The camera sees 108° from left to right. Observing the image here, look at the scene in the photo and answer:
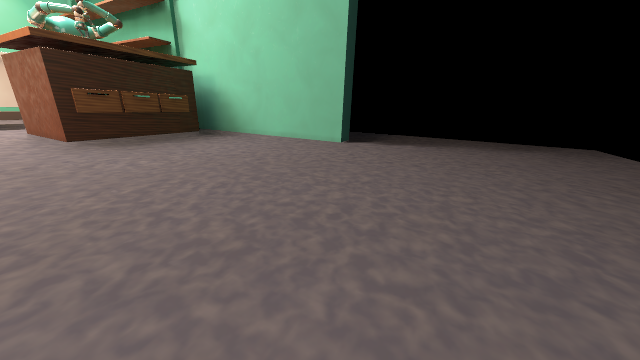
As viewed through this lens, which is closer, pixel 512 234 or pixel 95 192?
pixel 512 234

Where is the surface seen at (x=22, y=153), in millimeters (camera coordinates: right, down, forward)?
(-1788, -159, 1403)

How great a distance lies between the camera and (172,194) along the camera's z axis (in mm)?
853

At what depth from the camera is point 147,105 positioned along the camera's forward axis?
224.6 cm

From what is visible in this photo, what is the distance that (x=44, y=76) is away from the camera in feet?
5.547

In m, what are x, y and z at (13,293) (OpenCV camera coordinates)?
(-0.526, 0.195, 0.401)

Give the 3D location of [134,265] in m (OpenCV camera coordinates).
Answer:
(-0.380, 0.175, 0.479)

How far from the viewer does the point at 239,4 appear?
7.774 feet

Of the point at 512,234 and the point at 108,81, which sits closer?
the point at 512,234

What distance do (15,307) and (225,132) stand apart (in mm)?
2571

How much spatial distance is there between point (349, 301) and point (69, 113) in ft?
8.273

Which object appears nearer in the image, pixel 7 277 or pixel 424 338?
pixel 424 338

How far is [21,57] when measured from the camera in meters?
1.791

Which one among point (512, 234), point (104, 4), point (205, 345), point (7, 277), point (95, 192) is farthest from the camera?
point (104, 4)

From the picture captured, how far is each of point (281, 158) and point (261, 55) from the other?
1507 mm

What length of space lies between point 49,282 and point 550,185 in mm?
1731

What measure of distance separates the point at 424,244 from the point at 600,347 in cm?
29.8

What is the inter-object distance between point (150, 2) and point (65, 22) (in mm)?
870

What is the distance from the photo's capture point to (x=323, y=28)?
2.053 metres

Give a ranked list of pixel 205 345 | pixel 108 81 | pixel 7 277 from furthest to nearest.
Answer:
pixel 108 81 → pixel 7 277 → pixel 205 345

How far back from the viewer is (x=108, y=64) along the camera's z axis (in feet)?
6.406

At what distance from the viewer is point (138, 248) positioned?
1.752 feet

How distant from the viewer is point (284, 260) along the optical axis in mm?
509
